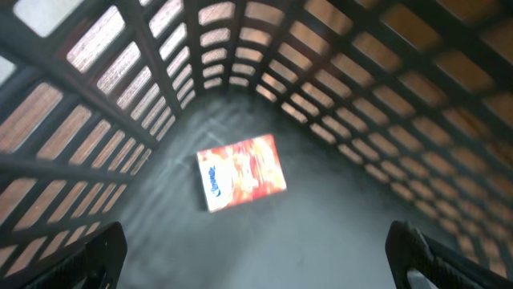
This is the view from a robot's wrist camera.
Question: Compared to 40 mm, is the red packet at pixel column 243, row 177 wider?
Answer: yes

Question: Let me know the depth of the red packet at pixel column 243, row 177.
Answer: The camera is 9 in from the red packet at pixel column 243, row 177.

